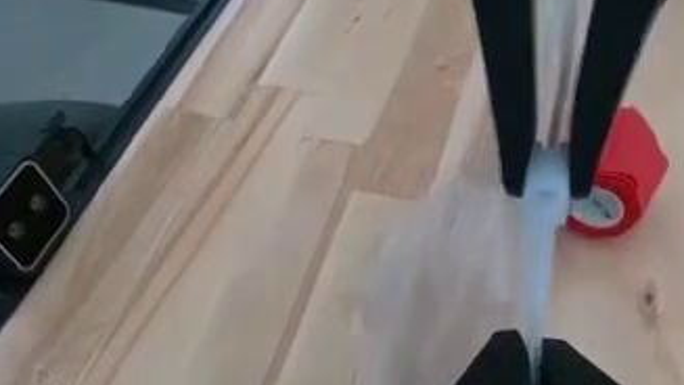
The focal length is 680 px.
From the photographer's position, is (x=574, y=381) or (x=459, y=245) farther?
(x=459, y=245)

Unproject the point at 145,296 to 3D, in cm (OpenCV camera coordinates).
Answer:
(-9.7, 5.3, 36.4)

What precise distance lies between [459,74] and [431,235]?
134 millimetres

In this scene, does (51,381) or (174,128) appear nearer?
(51,381)

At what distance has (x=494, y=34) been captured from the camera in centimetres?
12.0

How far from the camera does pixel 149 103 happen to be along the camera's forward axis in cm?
45.8

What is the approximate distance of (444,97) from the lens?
439mm

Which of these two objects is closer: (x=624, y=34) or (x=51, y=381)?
(x=624, y=34)

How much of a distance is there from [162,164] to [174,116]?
0.131 ft

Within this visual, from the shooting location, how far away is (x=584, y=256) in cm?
34.8

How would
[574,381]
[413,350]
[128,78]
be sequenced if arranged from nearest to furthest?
[574,381] → [413,350] → [128,78]

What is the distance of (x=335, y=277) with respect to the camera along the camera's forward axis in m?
0.358

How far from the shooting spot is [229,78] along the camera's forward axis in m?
0.468

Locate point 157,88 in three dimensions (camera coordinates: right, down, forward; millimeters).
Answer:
(-114, -65, 468)

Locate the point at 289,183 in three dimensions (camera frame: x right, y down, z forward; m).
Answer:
(-0.028, -0.005, 0.404)

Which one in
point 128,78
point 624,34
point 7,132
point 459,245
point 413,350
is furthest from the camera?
point 128,78

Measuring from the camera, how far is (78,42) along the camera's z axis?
1894 mm

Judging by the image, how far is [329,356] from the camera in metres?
0.329

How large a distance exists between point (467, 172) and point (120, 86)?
1.511 metres

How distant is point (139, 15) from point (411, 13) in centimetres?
159.7

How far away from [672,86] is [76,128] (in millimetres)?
365

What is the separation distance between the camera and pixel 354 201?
390 millimetres

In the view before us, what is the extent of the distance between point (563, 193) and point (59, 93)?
5.930 feet
